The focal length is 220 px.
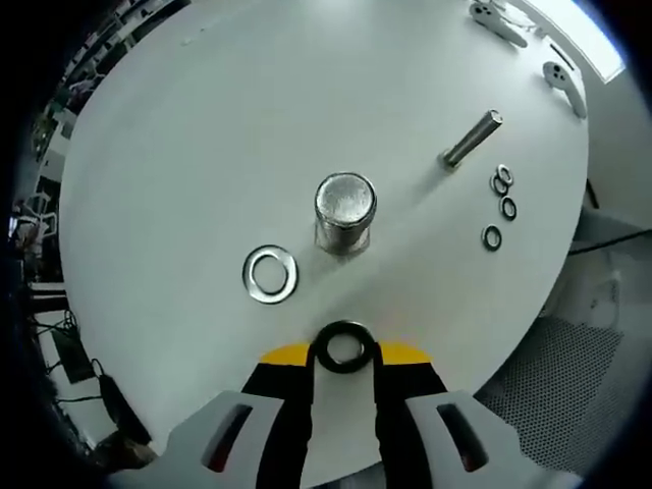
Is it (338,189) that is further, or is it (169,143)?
(169,143)

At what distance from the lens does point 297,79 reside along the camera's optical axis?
0.454 ft

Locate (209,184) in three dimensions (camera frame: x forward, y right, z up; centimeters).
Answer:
(13.1, -9.5, 4.6)

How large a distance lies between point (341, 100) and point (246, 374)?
0.695 ft

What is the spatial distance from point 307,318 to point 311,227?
0.180 feet

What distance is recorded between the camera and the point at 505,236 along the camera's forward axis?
0.130 metres

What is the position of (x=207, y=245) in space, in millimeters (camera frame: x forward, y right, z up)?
(128, -91, 2)

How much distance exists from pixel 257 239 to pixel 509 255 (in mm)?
183

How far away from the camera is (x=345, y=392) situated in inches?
4.79

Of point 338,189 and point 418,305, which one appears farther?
point 418,305

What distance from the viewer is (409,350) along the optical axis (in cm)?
8.9

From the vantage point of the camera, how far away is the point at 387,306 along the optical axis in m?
0.126

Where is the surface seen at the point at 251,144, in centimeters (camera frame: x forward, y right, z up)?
(13.3, -6.4, 7.5)

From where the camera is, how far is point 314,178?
13.1 cm

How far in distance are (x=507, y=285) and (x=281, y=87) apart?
0.790ft

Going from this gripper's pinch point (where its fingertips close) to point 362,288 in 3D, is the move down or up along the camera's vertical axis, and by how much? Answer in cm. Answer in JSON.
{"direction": "up", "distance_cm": 2.7}

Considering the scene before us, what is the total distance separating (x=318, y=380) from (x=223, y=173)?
15.6 centimetres

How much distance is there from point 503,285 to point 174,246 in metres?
0.250

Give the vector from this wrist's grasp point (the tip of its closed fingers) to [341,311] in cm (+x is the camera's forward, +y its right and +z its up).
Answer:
(0.1, 0.3, 1.3)

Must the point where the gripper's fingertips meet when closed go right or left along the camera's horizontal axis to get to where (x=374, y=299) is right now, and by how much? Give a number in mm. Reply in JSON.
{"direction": "right", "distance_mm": 23}

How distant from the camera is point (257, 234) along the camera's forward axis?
0.128m

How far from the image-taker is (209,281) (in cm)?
12.6

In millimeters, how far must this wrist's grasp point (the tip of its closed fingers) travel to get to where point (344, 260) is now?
44

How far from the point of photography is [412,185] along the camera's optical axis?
132 mm
